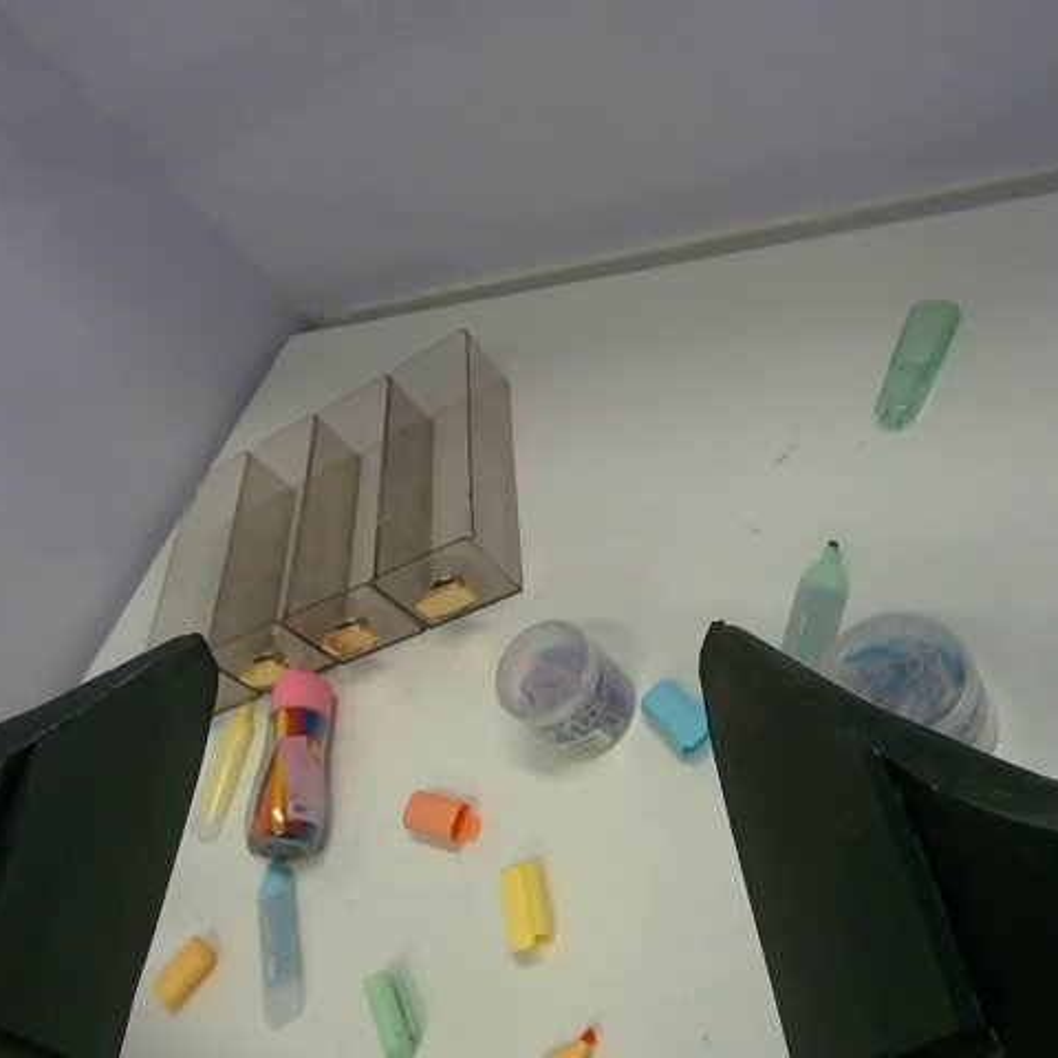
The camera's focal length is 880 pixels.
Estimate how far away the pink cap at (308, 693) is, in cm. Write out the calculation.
Physical size: about 4.0 cm
Edges: (275, 688), (334, 697)
Size in the image = sqrt((334 - 275)^2 + (697 - 688)^2) = 60 px
Depth = focal length * physical size / size in the image = 880 * 4.0 / 60 = 58.7 cm
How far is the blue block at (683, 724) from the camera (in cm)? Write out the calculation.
Physical size: about 4.1 cm
Edges: (649, 690), (704, 745)
Size in the image = sqrt((704 - 649)^2 + (745 - 690)^2) = 78 px
Depth = focal length * physical size / size in the image = 880 * 4.1 / 78 = 46.3 cm
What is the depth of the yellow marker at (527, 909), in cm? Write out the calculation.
Physical size: about 4.1 cm
Edges: (520, 863), (533, 948)
Size in the image = sqrt((533 - 520)^2 + (948 - 863)^2) = 86 px
Depth = focal length * physical size / size in the image = 880 * 4.1 / 86 = 42.0 cm
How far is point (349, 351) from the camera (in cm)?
91.2
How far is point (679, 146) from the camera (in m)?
0.644
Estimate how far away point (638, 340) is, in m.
0.654
